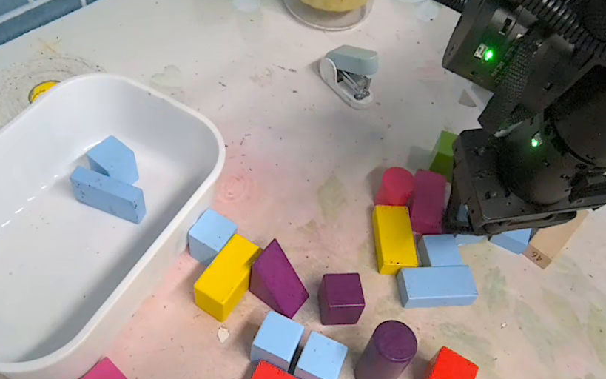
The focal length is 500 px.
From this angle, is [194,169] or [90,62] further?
[90,62]

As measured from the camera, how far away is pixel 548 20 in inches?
9.94

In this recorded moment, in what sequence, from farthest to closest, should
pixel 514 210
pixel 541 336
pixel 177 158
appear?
pixel 177 158
pixel 541 336
pixel 514 210

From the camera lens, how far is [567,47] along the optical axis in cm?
25.9

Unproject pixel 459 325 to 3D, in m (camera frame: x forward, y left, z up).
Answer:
(0.404, -0.127, -0.107)

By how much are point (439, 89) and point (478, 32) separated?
1.088ft

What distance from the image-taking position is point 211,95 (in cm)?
53.4

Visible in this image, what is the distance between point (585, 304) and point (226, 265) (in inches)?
12.26

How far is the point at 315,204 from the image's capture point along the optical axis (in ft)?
1.514

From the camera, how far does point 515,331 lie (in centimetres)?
40.8

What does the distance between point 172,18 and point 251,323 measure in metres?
0.374

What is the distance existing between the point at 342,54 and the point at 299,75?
2.29 inches

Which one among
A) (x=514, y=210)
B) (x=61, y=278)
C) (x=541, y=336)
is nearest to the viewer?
(x=514, y=210)

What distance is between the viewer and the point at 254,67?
1.867 feet

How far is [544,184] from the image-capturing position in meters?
0.331

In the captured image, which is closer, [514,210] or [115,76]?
[514,210]

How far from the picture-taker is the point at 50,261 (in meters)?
0.386

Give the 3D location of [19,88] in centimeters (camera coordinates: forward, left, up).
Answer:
(49.5, 28.1, 9.0)

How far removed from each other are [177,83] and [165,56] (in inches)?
1.67

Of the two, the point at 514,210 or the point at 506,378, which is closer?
the point at 514,210

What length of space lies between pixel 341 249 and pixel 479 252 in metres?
0.126

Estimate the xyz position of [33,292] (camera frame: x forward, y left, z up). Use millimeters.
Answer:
(367, 211, -75)

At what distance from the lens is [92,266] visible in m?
0.389
